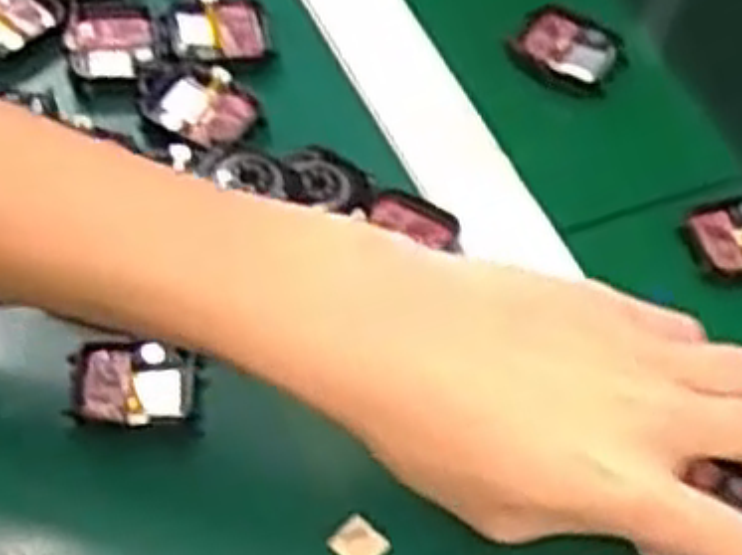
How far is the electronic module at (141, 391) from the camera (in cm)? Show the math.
Edges: (70, 386), (199, 386)
Real span ≈ 4.7 cm
Span in the image = 199 − 70 = 129 px
Focal length ≈ 1360 px
Depth = focal length × real span ÷ span in the image = 1360 × 4.7 ÷ 129 = 49.6 cm
